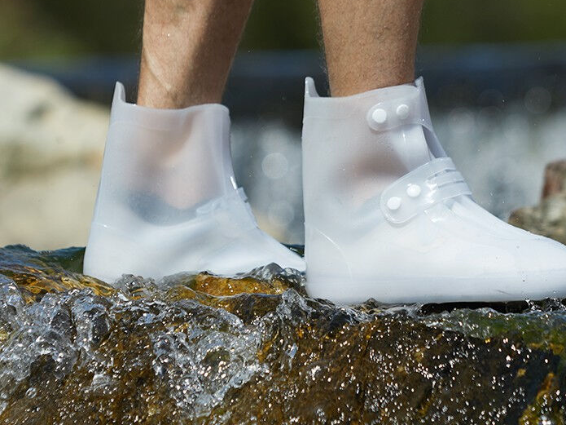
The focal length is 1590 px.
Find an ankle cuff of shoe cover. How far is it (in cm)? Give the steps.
Position in the image: (160, 112)
Edge pixels: (111, 109), (229, 117)
Apparent size = sqrt((229 - 111)^2 + (117 - 109)^2) = 118 px
Actual size: about 13.3 cm
Distance from the camera = focal length * actual size / apparent size = 1590 * 13.3 / 118 = 179.2 cm
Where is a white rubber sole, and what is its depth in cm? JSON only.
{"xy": [455, 289], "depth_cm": 156.9}
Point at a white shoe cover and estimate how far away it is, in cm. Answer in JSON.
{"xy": [412, 215], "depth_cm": 160.4}
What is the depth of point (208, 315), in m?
1.54
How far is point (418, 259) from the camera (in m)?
1.58
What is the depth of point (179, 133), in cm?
179.8
